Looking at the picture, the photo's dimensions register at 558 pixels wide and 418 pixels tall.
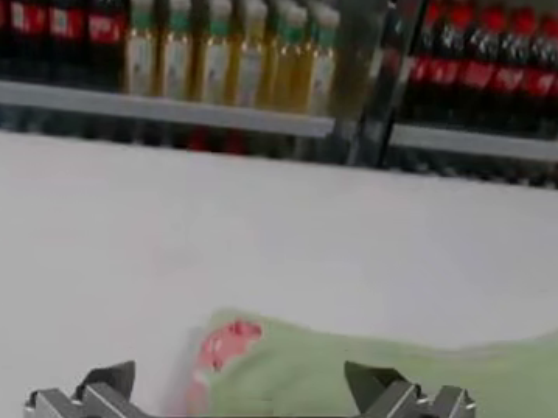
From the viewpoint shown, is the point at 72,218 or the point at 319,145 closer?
the point at 72,218

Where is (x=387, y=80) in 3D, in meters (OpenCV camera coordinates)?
(0.194, -0.233, 0.990)

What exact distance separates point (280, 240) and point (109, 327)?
178 millimetres

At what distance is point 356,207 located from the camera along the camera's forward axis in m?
0.522

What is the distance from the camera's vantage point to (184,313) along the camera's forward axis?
0.320m

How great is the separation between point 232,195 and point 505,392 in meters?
0.285

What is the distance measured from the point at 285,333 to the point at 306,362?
27 millimetres

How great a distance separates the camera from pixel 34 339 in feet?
0.884

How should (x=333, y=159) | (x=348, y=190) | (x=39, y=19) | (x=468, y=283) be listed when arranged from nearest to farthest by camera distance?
(x=468, y=283) → (x=348, y=190) → (x=39, y=19) → (x=333, y=159)

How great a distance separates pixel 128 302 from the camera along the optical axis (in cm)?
31.7

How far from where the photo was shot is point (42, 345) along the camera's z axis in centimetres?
26.7

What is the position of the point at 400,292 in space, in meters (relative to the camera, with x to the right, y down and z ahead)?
(0.089, 0.063, 0.393)

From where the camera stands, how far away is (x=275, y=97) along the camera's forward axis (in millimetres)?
1073

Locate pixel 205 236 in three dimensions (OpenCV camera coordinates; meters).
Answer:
(-0.060, 0.023, 0.411)

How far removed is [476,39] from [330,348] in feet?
3.223

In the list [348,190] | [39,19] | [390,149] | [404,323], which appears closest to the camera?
[404,323]

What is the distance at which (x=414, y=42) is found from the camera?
0.971 m

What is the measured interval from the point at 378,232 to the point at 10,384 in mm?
336

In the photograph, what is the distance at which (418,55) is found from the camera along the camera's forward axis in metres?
1.092

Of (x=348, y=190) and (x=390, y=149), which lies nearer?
(x=348, y=190)

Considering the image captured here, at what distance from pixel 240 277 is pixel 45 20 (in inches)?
31.04

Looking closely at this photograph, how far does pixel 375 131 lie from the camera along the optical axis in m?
1.022
